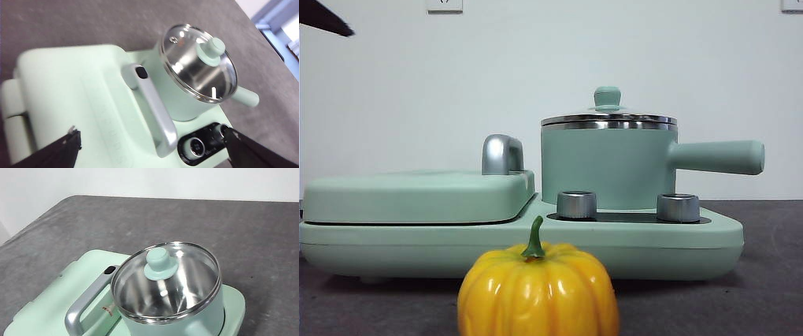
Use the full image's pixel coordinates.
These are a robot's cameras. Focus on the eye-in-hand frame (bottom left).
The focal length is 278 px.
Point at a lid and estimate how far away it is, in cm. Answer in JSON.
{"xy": [164, 277], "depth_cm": 36.4}
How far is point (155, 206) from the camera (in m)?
0.860
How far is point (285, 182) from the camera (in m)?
0.678
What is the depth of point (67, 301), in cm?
48.3
